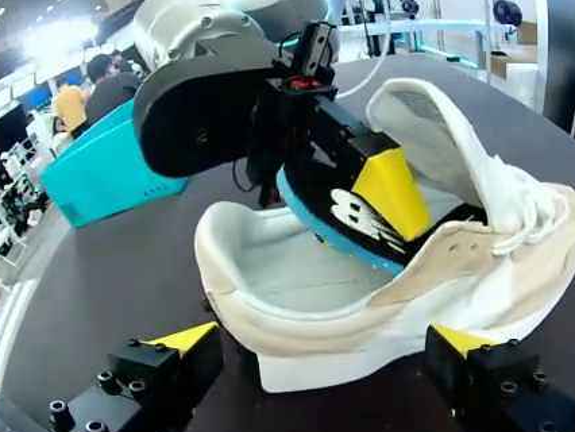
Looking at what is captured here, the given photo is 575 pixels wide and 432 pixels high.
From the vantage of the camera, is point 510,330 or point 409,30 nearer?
point 510,330

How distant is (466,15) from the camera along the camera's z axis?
2662mm

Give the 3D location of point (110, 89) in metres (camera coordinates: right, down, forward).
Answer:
(-1.164, -0.794, 1.442)

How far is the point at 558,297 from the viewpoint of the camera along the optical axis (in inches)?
4.59

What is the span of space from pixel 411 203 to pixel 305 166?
0.185 ft

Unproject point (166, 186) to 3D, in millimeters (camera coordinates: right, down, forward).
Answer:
(-194, -46, 426)

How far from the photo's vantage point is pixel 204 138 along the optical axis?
150 mm

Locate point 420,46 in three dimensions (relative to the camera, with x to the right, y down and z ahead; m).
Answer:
(2.326, -3.153, 4.152)

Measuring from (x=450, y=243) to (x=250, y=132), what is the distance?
124mm

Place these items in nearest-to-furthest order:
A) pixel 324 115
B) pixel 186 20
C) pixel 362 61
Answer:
pixel 324 115, pixel 186 20, pixel 362 61

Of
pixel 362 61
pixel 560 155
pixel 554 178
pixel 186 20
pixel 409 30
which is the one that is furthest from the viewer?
pixel 409 30

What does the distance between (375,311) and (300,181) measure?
0.070 meters

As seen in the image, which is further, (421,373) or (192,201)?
(192,201)

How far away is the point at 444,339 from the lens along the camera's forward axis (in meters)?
0.082

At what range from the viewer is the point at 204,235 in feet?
0.419

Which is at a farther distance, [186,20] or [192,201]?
[192,201]

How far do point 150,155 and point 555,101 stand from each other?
7.097ft

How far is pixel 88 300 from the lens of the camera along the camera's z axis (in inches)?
11.83

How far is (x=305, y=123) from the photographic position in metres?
0.149

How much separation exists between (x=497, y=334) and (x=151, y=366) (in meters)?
0.173

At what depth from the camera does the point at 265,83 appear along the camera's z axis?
0.145 m

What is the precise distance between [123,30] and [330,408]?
761.7 centimetres

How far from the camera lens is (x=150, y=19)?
207mm
